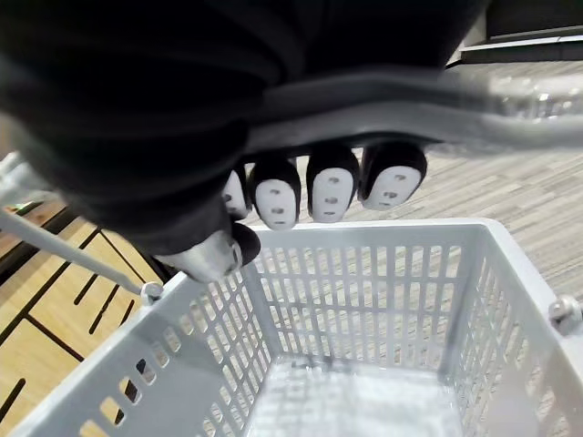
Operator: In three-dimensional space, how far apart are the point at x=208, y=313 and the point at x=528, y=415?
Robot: 0.22 m.
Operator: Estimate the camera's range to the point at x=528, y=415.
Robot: 0.12 m.
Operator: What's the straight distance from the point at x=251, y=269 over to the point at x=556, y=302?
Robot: 0.25 m.
